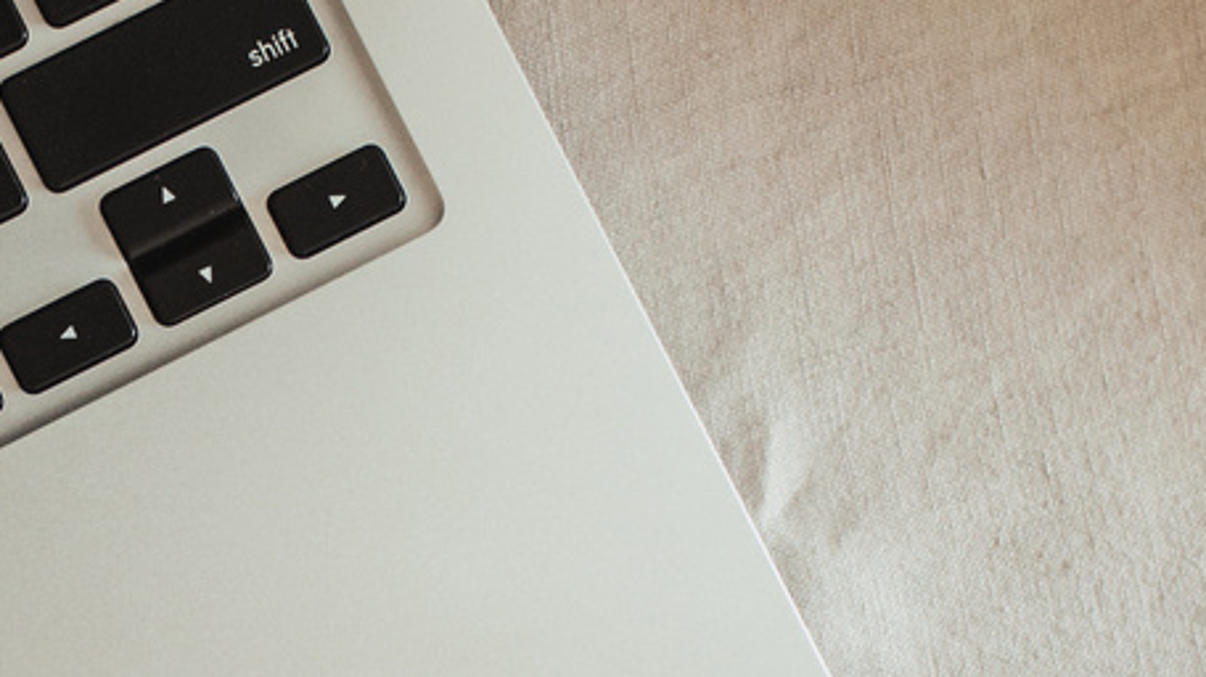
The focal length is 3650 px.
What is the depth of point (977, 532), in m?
0.489
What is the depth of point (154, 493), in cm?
45.0
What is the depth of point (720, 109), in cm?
49.0
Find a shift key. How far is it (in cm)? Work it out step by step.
Position in the image: (165, 72)
Edge pixels: (25, 141), (308, 3)
Size in pixels = sqrt((308 - 25)^2 + (141 - 3)^2) = 315 px
Actual size ≈ 3.9 cm
Distance from the camera = focal length * actual size / size in pixels = 3650 * 3.9 / 315 = 45.2 cm
